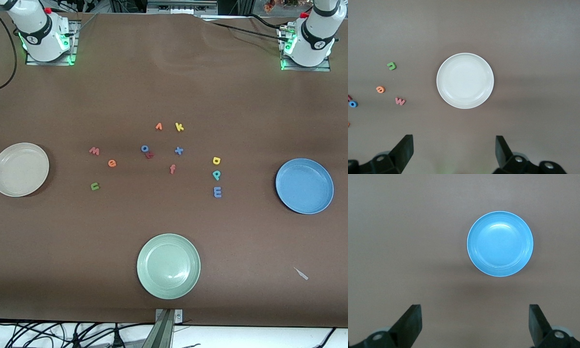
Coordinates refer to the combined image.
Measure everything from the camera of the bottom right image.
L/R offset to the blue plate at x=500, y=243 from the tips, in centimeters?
My estimate is 4.9 cm to the right.

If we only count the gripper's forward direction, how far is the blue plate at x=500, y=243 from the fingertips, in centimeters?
Around 39.9 cm forward.

